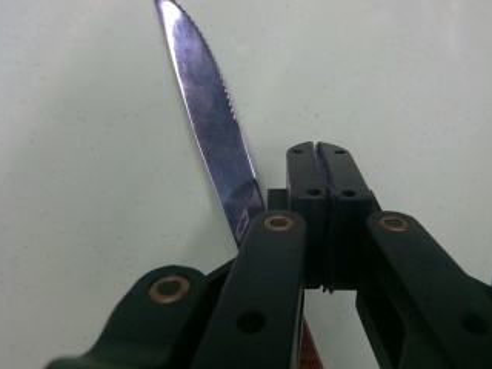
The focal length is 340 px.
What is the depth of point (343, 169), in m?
0.09
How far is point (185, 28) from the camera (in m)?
0.12
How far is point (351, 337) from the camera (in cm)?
12.1
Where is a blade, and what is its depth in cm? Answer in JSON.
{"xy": [220, 142], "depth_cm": 11.8}
